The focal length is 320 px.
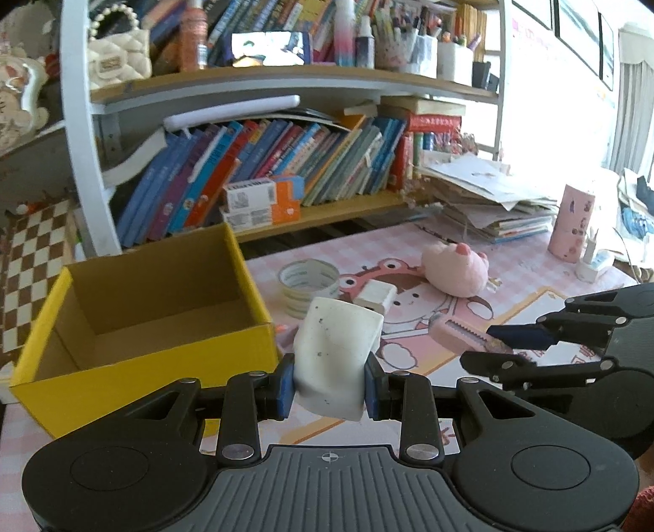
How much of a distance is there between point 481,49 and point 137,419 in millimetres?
954

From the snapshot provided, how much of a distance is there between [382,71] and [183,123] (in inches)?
14.62

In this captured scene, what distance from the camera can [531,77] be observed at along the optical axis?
0.616 meters

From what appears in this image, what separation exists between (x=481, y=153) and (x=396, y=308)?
63.1 centimetres

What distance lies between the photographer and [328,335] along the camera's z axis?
144 mm

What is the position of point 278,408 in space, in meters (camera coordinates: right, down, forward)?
(-0.016, 0.047, 0.097)

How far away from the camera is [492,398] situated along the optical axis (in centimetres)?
7.6

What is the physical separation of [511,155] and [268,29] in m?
0.715

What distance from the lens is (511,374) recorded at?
0.145 metres

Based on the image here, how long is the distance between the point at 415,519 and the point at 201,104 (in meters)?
0.755

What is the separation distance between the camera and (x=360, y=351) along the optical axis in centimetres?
13.5

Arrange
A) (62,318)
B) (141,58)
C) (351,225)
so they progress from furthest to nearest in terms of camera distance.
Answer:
(351,225) > (141,58) > (62,318)

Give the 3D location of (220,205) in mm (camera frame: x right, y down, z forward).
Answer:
(-197, -113, 556)

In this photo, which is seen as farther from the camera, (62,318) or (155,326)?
(155,326)

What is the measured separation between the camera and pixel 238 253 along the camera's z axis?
1.022ft

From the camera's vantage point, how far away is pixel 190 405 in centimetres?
7.5

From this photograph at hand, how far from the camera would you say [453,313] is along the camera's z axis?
408mm

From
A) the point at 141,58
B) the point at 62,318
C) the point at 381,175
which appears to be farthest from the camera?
the point at 381,175

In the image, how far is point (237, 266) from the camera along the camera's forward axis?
1.121 feet

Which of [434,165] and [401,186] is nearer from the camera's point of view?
[434,165]

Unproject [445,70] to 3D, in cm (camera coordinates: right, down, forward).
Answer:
(25.8, -43.5, 56.3)

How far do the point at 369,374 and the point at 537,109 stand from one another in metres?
0.899
